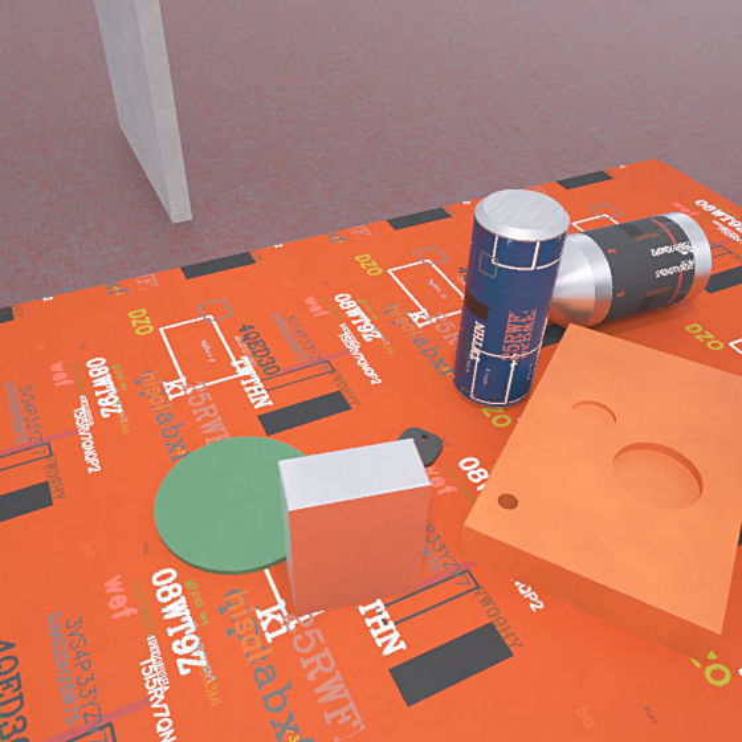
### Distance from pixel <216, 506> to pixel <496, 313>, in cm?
19.4

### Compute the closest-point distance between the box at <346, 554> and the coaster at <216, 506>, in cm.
0.5

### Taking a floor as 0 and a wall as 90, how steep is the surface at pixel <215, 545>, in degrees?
0

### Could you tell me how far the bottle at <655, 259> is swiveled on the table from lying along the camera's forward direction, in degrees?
66

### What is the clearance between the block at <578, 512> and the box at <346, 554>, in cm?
2.7

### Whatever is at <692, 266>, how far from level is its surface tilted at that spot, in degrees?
65

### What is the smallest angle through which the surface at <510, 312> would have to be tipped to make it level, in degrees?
90

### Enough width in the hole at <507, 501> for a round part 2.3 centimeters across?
nope

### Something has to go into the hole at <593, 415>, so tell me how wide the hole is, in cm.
2.6

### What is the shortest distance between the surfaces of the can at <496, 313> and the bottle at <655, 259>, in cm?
2.0

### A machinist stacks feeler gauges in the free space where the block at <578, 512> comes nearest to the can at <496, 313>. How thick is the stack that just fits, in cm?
0.6

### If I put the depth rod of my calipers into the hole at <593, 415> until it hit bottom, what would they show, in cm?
0.3

